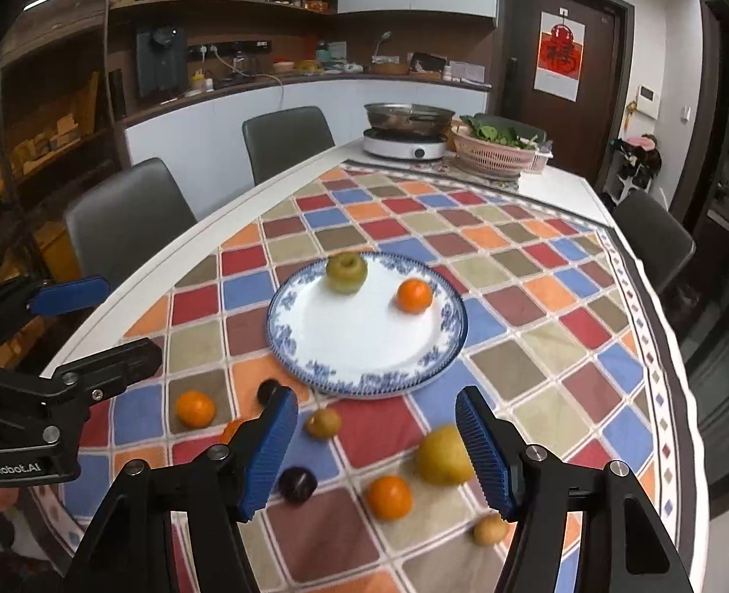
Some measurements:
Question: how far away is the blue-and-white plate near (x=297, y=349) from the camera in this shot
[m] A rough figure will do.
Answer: Estimated at 0.29 meters.

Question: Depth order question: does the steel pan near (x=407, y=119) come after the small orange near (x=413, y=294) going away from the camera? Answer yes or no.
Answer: yes

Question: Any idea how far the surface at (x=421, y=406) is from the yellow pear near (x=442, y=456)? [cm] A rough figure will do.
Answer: Roughly 7 centimeters in a straight line.

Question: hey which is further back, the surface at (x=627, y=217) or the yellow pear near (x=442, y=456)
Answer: That would be the surface at (x=627, y=217).

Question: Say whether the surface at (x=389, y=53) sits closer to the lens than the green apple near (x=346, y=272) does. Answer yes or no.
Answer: no

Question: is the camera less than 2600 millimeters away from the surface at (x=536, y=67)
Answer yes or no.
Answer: yes

